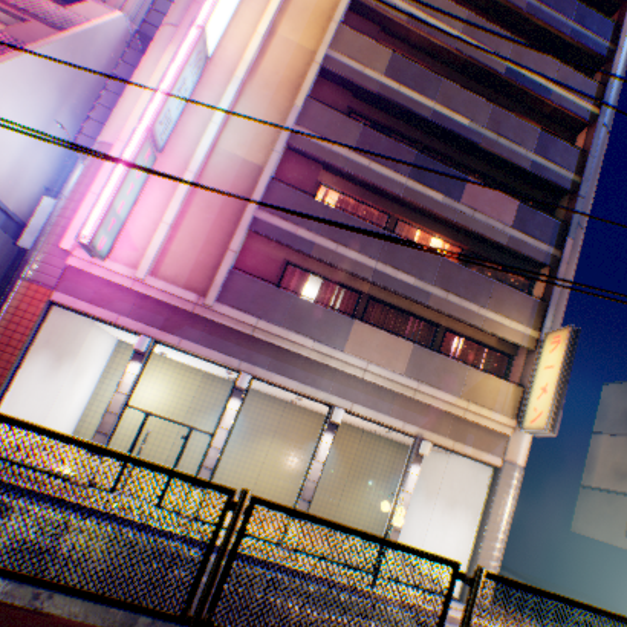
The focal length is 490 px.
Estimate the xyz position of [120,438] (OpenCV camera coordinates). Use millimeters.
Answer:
(-7647, 5122, 20636)

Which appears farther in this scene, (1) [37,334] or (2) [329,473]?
(2) [329,473]

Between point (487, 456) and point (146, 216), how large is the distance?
41.5 feet

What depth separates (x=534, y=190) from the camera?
18563 mm

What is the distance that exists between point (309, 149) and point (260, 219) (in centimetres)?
290

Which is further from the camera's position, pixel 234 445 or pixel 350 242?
pixel 234 445

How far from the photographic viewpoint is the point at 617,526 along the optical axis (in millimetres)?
21253

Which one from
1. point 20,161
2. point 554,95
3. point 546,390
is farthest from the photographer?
point 20,161

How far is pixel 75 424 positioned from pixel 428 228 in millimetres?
15612

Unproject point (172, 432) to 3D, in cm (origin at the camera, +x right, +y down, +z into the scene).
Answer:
(-571, 500, 2093)

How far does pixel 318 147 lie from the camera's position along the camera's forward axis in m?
16.1

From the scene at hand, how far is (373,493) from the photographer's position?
70.1 ft

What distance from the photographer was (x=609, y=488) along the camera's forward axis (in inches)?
893

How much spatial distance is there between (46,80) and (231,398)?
44.0 ft

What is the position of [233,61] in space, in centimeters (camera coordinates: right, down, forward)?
(-241, -792, 1654)

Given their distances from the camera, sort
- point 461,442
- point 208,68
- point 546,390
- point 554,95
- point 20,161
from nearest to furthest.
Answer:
point 546,390 < point 461,442 < point 208,68 < point 554,95 < point 20,161

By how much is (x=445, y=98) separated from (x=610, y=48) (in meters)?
8.04

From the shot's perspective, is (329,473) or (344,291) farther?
(329,473)

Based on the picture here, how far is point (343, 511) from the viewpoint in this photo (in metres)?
21.0

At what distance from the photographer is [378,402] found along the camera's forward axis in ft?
48.4

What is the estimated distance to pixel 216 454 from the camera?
45.6 feet

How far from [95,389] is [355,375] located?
38.7ft

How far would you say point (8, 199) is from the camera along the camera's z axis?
19.5 meters
